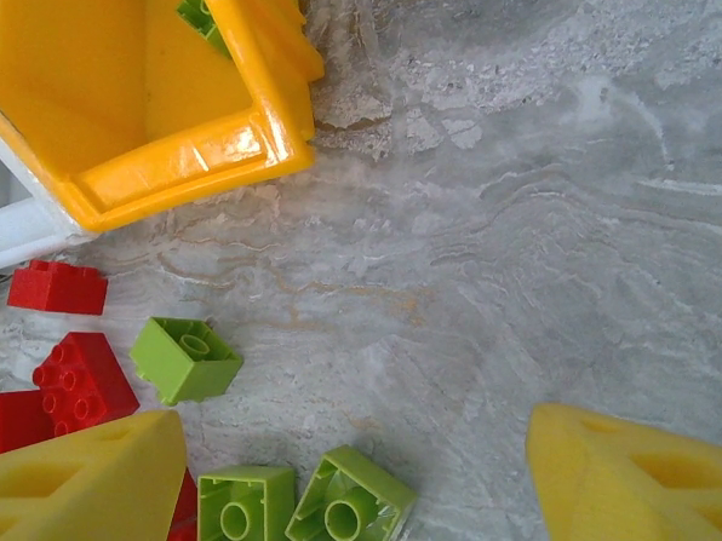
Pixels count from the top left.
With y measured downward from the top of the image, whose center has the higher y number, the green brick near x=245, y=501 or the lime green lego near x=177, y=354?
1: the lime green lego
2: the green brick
2
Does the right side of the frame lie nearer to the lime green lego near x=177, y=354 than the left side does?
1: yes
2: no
2
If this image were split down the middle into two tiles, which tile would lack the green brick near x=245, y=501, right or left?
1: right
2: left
1
